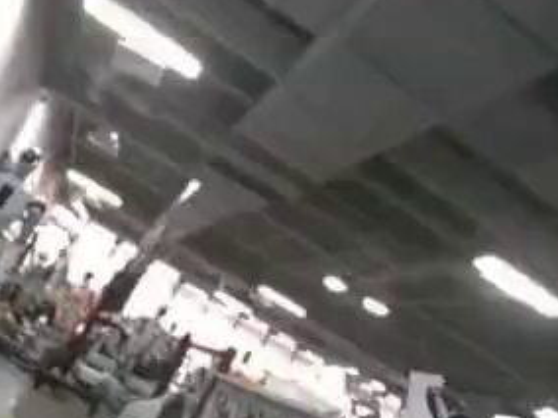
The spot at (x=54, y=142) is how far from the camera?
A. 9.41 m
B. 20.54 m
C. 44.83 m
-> A
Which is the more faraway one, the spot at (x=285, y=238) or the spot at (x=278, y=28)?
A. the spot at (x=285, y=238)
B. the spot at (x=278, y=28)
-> A
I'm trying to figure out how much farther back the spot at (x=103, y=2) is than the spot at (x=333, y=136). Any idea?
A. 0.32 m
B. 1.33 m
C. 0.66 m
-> B
